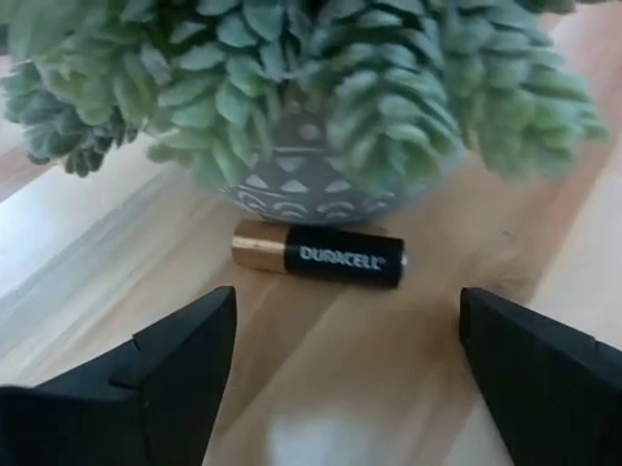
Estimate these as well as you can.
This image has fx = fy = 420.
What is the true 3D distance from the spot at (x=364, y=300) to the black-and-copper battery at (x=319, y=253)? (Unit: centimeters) approx. 1.8cm
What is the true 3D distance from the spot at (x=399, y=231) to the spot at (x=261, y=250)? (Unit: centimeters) approx. 4.1cm
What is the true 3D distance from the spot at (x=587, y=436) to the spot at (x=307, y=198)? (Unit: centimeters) approx. 7.1cm
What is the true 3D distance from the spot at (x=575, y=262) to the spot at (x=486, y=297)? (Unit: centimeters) approx. 3.5cm
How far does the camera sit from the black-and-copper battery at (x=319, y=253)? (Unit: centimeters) approx. 11.2cm
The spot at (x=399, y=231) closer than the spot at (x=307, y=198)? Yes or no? no
